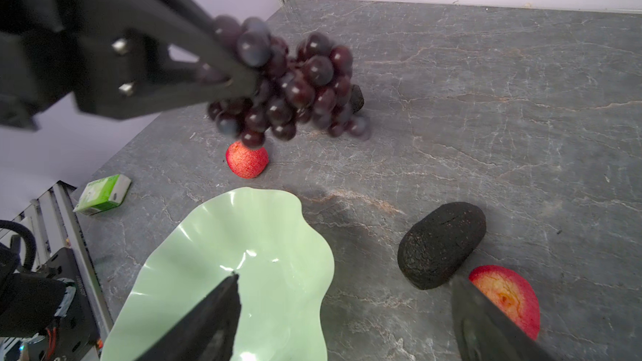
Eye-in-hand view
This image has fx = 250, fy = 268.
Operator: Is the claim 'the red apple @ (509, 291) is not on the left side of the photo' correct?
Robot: Yes.
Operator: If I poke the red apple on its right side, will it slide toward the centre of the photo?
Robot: Yes.
